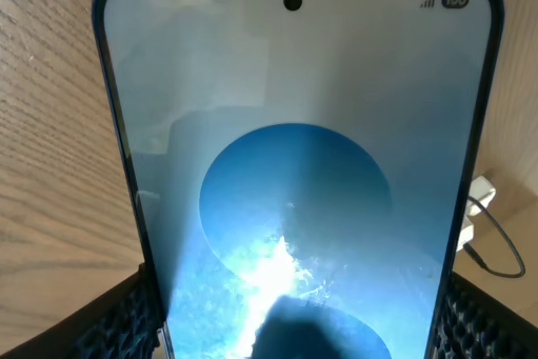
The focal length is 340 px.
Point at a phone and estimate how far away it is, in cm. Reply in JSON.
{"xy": [298, 88], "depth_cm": 6.9}
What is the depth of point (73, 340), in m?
0.063
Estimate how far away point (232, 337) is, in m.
0.095
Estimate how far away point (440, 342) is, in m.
0.093
